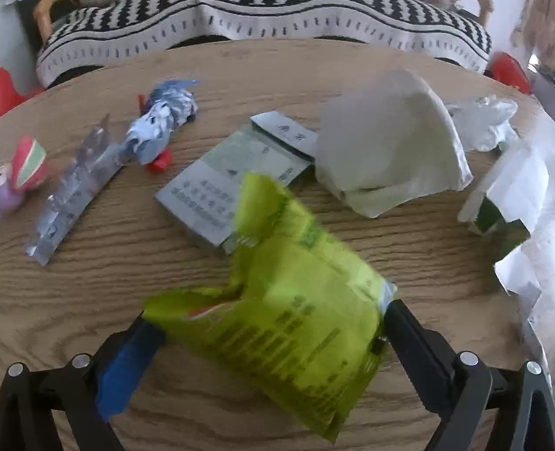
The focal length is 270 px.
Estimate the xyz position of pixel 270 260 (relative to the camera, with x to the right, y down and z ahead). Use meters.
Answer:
(-0.002, 0.010, 0.075)

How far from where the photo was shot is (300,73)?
0.243 meters

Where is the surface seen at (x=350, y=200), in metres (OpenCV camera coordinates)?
(0.035, -0.012, 0.126)

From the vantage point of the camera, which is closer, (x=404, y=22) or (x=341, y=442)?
(x=341, y=442)

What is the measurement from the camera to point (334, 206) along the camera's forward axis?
0.150 meters

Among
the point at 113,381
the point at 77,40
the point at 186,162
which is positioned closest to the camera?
the point at 113,381

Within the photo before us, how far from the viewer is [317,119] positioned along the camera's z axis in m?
0.196

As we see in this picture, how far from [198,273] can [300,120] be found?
0.444ft

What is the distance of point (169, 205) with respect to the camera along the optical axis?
0.436ft

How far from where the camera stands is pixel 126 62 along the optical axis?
0.282 m

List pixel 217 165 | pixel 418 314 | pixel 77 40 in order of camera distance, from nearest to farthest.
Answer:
pixel 418 314
pixel 217 165
pixel 77 40

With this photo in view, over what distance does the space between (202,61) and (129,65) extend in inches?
4.46

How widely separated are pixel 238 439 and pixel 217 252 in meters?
0.090

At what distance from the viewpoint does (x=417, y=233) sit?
0.143 metres

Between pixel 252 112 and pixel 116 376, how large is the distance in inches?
7.69

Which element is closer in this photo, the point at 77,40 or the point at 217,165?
the point at 217,165

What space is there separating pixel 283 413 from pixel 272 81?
255mm

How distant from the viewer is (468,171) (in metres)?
0.089

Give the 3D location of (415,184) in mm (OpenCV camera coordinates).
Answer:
(58, -17, 103)

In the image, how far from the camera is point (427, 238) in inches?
5.54

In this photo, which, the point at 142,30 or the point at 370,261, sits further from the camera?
the point at 142,30

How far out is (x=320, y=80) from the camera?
0.235 meters

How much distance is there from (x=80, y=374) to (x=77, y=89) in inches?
14.27
